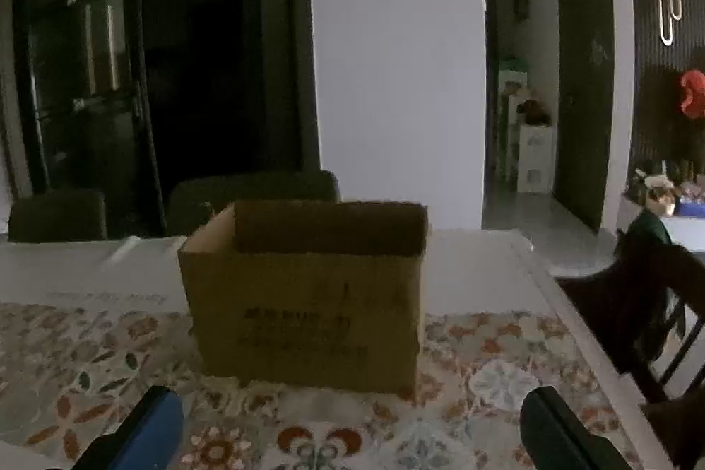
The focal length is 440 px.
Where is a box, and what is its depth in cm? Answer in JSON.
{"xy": [300, 293], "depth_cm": 38.2}
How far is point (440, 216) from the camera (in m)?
1.606
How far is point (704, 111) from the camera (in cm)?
179.5
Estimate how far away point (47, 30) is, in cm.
142.6
